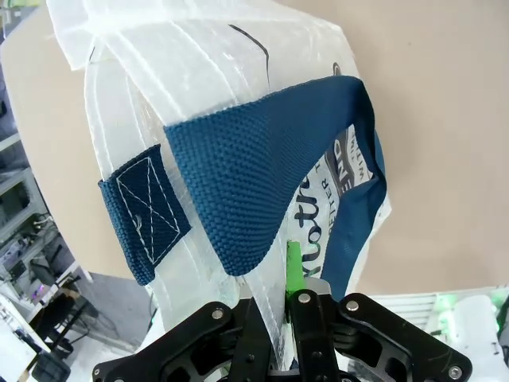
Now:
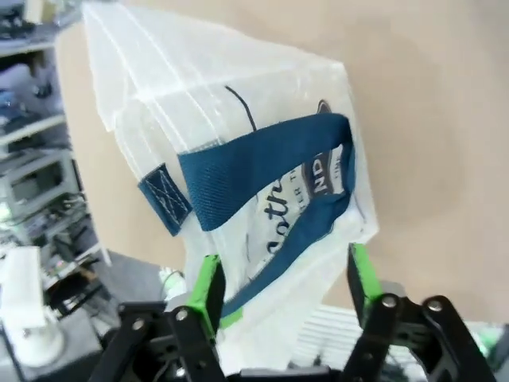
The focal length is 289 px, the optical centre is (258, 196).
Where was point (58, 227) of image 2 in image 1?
[32, 251]
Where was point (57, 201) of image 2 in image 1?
[27, 224]
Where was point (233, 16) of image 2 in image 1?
out of view
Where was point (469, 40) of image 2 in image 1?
out of view
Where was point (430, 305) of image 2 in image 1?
on the gripper
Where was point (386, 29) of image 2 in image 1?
out of view
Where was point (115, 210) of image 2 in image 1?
[89, 228]
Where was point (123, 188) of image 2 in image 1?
[94, 201]
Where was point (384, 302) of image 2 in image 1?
on the gripper
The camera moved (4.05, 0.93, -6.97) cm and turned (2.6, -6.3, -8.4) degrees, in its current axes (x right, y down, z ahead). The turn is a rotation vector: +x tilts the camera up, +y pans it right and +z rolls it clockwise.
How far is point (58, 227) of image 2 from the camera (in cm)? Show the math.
Same point in image 1: (32, 251)
Lens distortion: too large to triangulate
Depth ≈ 234.5 cm
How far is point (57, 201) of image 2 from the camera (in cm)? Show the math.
Same point in image 1: (27, 224)
Lens distortion: too large to triangulate
Depth ≈ 239.4 cm
